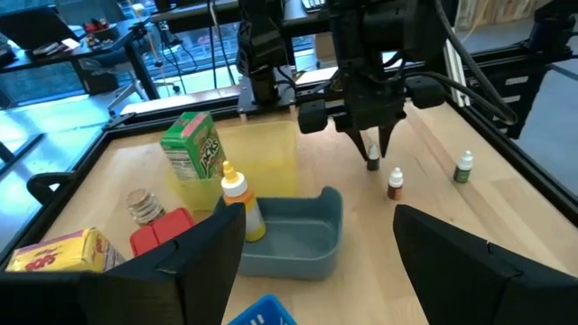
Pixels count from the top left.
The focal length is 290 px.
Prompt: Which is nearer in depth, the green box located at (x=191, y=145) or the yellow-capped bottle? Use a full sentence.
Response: Comparing the green box located at (x=191, y=145) and the yellow-capped bottle, the smaller distance from the camera belongs to the yellow-capped bottle.

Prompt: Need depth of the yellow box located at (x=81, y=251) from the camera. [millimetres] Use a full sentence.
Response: Relative to the camera, the yellow box located at (x=81, y=251) sits at a depth of 252 millimetres.

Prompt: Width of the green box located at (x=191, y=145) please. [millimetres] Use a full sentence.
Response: The width of the green box located at (x=191, y=145) is 80 millimetres.

